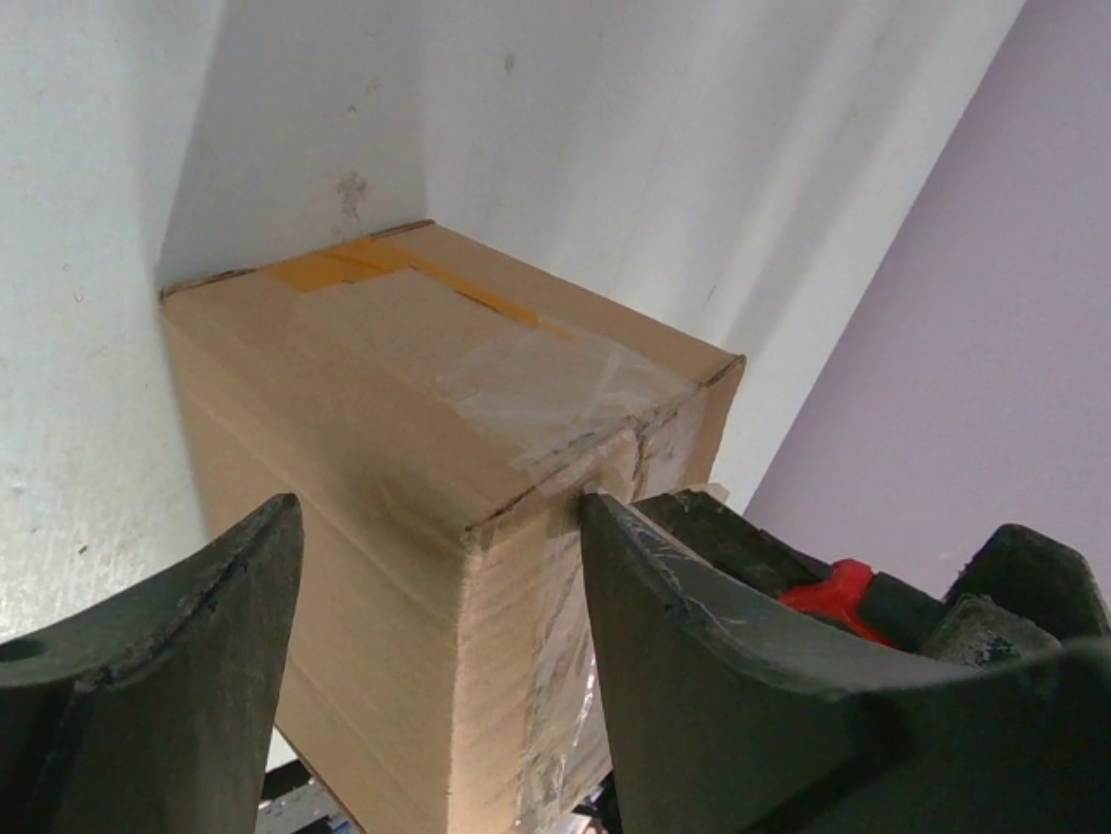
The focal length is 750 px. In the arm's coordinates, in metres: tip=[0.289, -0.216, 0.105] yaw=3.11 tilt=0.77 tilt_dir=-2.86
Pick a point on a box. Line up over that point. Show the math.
Box: pixel (417, 386)
Going straight down, the gripper lands at: (439, 507)
Offset right in the picture ≈ 0.015 m (as if seen from straight overhead; perspective puts the point's pixel left of the landing spot)
Offset up in the picture ≈ 0.009 m
Picture right, in the arm's axes = (cos(yaw), sin(yaw)) = (cos(3.11), sin(3.11)) = (-1.000, 0.032)
Picture up, in the arm's axes = (-sin(yaw), cos(yaw)) = (-0.032, -1.000)
Move = offset right × picture right + offset up × picture up = 0.015 × (-1.000, 0.032) + 0.009 × (-0.032, -1.000) = (-0.015, -0.009) m
New position = tip + move = (0.289, -0.216) + (-0.015, -0.009) = (0.274, -0.225) m
Distance to move = √((-0.015)² + (-0.009)²) = 0.017 m
Already lined up (within 0.02 m)? 0.017 < 0.02, so yes
